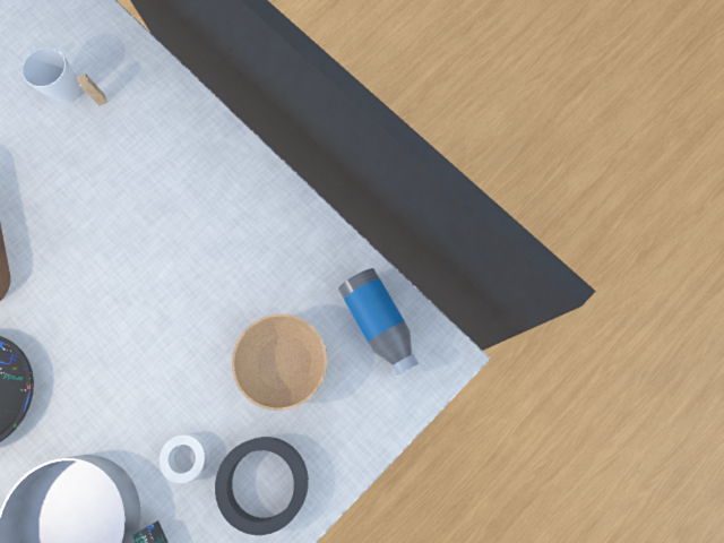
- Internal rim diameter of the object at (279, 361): 10.4 centimetres
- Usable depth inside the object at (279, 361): 3.4 centimetres
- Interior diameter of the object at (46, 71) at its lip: 5.4 centimetres
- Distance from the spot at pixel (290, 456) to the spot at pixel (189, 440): 11.9 centimetres
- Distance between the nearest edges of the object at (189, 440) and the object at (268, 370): 7.7 centimetres
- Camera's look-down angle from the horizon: 77 deg
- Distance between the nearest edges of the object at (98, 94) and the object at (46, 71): 1.4 centimetres
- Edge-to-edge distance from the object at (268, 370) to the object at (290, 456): 3.4 centimetres
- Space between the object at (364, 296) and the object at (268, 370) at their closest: 4.5 centimetres
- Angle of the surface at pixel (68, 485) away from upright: 90 deg
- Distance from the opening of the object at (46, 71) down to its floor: 4.9 centimetres
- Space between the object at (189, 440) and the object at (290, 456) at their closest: 1.9 centimetres
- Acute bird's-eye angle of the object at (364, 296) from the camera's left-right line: 61 deg
